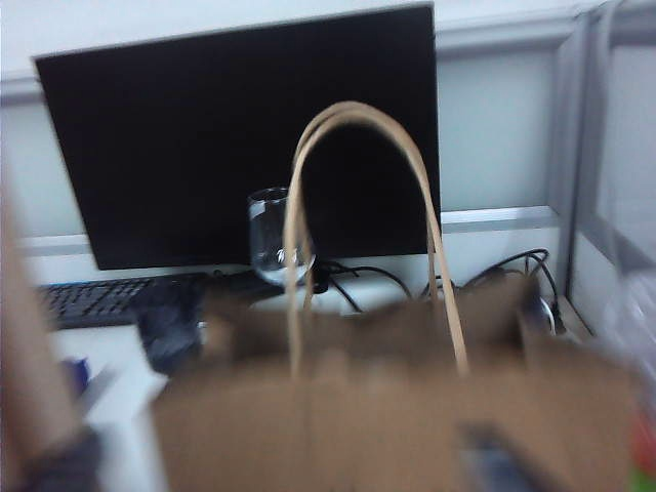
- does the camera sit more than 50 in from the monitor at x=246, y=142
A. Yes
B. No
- B.
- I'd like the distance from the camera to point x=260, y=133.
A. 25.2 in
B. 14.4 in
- A.
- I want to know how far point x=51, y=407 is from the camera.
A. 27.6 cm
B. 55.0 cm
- A.
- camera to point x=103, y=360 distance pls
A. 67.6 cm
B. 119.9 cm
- A.
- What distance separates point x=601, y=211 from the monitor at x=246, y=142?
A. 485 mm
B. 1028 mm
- A.
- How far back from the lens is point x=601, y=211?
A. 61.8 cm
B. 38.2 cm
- A.
